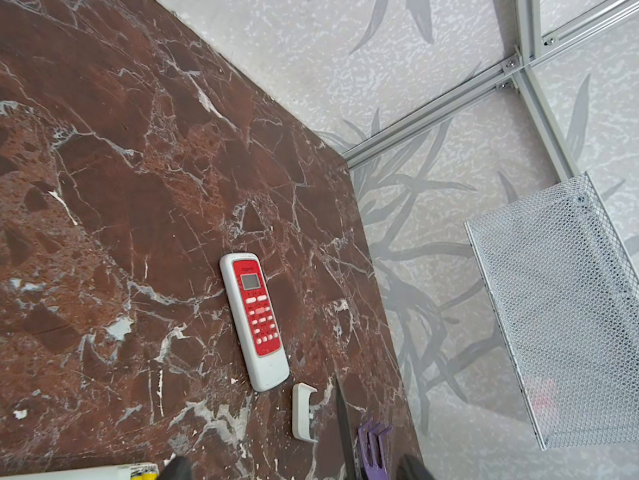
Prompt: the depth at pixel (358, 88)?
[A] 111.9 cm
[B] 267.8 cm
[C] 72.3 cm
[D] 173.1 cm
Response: C

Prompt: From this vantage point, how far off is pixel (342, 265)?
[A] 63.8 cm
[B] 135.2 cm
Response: A

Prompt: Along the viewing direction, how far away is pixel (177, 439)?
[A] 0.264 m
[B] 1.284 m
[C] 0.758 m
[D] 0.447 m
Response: A

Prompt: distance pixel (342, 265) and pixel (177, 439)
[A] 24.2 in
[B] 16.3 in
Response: B

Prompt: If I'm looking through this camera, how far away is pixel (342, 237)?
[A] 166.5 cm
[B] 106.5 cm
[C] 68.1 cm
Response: C

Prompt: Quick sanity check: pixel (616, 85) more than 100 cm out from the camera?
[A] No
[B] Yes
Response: A

